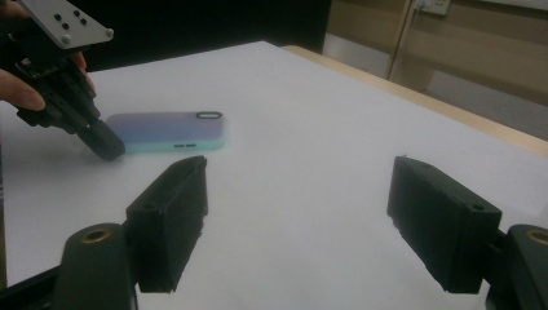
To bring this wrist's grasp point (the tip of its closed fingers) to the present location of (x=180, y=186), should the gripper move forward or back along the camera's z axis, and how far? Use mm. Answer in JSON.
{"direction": "back", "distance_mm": 36}

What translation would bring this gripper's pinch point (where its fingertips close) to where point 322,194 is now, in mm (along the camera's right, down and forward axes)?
(38, 31, 158)

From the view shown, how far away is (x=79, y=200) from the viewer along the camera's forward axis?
0.253 m

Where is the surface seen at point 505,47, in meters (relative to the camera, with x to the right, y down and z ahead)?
(1.059, -0.494, 1.272)

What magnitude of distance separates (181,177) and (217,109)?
0.328 metres

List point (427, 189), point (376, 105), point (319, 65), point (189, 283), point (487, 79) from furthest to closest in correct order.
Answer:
1. point (487, 79)
2. point (319, 65)
3. point (376, 105)
4. point (189, 283)
5. point (427, 189)

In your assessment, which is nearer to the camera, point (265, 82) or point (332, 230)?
point (332, 230)

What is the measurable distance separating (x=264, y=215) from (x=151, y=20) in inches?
34.39

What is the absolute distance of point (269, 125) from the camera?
0.368 m

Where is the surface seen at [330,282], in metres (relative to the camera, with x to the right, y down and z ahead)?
(0.040, 0.090, 0.199)

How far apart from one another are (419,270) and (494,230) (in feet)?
0.543

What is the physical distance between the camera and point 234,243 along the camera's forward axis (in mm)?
222

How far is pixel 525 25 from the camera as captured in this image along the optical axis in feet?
3.925

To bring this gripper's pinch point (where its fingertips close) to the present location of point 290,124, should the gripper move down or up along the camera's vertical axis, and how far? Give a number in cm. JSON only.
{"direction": "up", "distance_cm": 4.7}

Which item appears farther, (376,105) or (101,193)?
(376,105)

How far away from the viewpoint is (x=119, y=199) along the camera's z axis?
255 mm

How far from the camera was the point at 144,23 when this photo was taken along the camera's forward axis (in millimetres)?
861

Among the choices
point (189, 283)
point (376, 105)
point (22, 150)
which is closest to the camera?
point (189, 283)

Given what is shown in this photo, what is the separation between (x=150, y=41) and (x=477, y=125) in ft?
2.982

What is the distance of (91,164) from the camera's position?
293 millimetres

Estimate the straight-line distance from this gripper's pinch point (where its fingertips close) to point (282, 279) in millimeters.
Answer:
119

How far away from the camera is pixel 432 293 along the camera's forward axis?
0.193 metres

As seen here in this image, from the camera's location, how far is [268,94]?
17.40 inches

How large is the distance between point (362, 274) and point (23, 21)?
0.316 meters

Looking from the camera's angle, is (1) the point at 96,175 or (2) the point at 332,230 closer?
(2) the point at 332,230

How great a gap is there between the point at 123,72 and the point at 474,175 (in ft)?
1.766

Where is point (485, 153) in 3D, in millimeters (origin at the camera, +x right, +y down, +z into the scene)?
(257, -2, 339)
